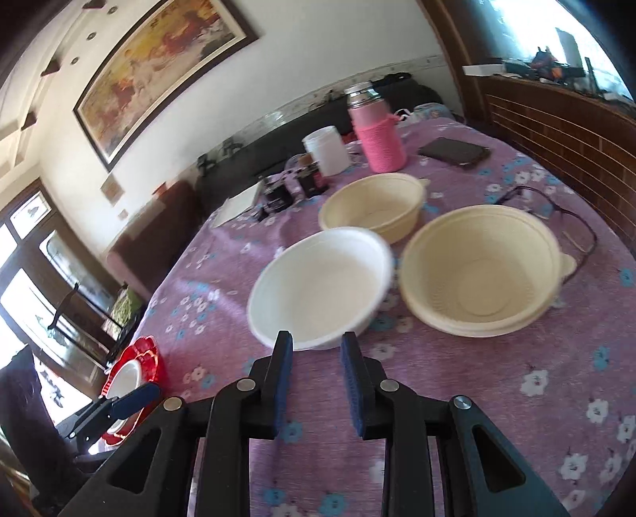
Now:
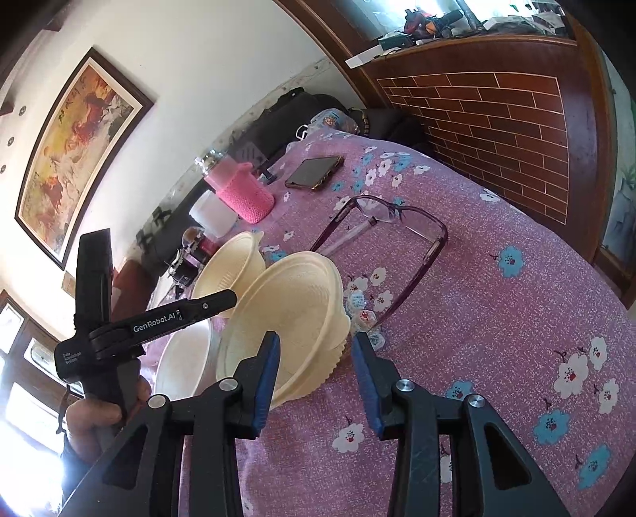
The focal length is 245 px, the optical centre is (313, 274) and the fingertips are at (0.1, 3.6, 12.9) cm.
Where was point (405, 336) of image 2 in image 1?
[568, 305]
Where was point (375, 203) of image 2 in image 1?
[538, 198]
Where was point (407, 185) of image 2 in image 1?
[561, 197]
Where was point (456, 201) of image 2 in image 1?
[596, 224]
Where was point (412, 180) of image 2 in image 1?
[564, 195]
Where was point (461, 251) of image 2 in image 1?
[599, 260]
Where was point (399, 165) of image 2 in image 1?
[551, 179]
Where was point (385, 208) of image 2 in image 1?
[548, 206]
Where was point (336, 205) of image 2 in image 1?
[488, 187]
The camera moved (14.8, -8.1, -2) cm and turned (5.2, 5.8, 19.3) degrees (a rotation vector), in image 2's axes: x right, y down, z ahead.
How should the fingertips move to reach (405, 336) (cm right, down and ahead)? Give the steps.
Match in image 1: (568, 305)
Lens distortion: too large to triangulate
Depth by eye ~ 16.8 cm
Right of the camera ~ 6.8 cm
Down from the camera ~ 4.6 cm
Offset = (right, down, depth) - fingertips = (6.8, 4.6, 16.8) - (0.1, 3.6, 12.9) = (6.7, 1.0, 3.9) cm
Between the fingers? no
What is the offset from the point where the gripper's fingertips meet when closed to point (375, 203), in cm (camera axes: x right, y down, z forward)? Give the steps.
Match in image 1: (538, 198)
Lens distortion: too large to triangulate
Depth by eye ~ 25.8 cm
Right of the camera ~ 6.8 cm
Down from the camera ~ -7.9 cm
Offset = (right, down, depth) - fingertips = (6.8, -7.9, 25.8) - (0.1, 3.6, 12.9) = (6.7, -11.5, 12.9) cm
Between the fingers? no
